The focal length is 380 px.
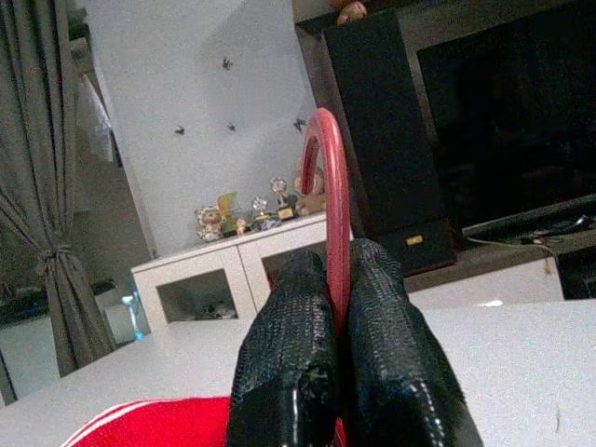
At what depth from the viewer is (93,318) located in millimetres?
1440

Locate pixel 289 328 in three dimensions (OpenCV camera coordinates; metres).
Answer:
(-0.002, 0.018, 0.062)

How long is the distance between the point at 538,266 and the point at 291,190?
0.86 meters

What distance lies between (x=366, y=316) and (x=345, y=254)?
0.041 feet

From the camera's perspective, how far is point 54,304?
1.40m

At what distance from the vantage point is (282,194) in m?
1.44

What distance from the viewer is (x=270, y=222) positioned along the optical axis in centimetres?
120.2

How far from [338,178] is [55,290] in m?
1.65

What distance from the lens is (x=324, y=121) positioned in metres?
0.08

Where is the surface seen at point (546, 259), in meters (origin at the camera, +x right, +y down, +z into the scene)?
(0.714, 0.118, 1.080)

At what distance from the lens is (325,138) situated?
0.08 meters

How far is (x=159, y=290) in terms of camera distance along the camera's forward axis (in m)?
1.21

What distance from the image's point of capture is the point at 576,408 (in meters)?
0.33

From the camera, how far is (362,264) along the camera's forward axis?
7.9cm

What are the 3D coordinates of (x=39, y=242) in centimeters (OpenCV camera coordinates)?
(-102.0, 9.4, 145.1)

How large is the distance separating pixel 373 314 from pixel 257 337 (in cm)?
2.0
